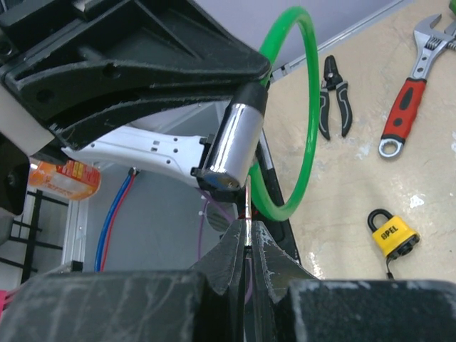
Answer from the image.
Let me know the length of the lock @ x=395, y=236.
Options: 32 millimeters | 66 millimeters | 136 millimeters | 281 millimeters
66 millimeters
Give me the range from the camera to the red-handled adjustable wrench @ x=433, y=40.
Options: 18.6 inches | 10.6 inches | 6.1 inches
18.6 inches
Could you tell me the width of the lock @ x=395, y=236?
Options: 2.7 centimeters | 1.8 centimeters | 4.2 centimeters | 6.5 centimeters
4.2 centimeters
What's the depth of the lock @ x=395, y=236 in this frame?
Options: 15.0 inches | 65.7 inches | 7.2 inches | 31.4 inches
15.0 inches
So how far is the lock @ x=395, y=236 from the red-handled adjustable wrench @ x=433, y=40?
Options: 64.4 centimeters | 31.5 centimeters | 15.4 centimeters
31.5 centimeters
